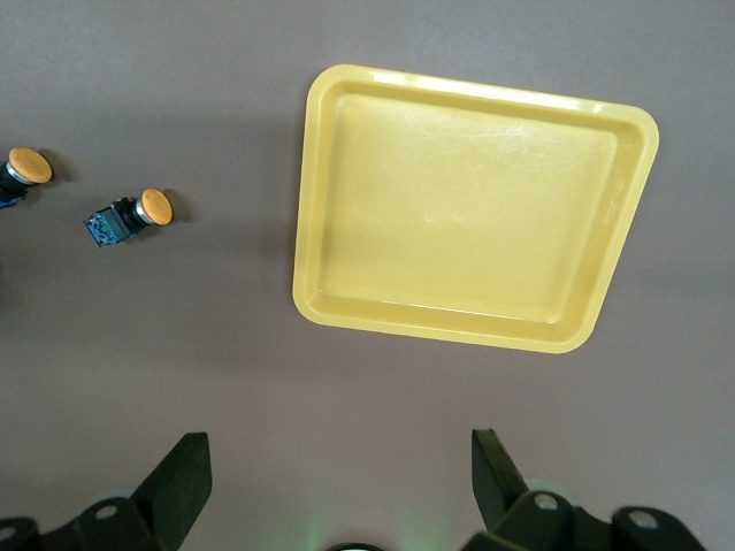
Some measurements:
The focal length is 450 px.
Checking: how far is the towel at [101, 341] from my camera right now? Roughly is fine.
not visible
Do you see a yellow tray anywhere? True or false?
true
